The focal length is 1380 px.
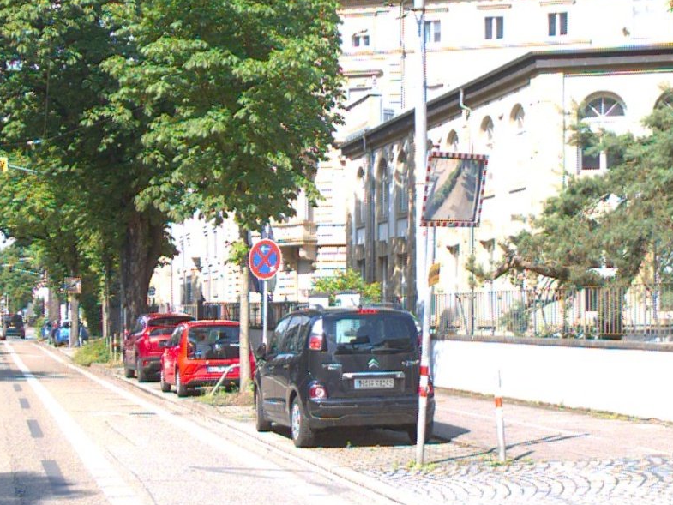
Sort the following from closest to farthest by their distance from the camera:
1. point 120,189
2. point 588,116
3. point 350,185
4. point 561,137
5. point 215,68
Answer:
point 215,68, point 561,137, point 588,116, point 120,189, point 350,185

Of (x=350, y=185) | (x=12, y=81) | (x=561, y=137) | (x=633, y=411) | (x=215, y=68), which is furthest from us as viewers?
(x=350, y=185)

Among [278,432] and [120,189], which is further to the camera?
[120,189]

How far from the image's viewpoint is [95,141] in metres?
41.6

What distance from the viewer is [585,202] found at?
31768 millimetres

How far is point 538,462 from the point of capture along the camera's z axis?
1496cm

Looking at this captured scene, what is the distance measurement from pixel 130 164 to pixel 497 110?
35.7 ft

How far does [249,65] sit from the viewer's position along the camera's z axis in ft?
80.9

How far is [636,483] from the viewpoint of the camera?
1286 centimetres

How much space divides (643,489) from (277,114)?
12.5 metres

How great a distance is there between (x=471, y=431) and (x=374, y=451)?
2467mm

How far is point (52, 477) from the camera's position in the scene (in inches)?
530

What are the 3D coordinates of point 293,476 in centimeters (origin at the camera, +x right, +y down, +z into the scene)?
(-46, 224, 1446)

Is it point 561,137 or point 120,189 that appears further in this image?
point 120,189

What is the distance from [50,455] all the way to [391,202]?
36.4 m

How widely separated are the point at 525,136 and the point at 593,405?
19801 millimetres

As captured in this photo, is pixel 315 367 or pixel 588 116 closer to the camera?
pixel 315 367

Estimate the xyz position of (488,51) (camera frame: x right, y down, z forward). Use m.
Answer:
(7.10, -8.95, 65.81)

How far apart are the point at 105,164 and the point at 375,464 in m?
28.0

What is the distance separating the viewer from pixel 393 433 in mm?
17327

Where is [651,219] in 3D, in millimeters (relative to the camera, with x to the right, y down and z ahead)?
(6803, -659, 30295)

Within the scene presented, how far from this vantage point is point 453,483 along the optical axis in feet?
44.7

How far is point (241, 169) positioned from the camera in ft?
80.7
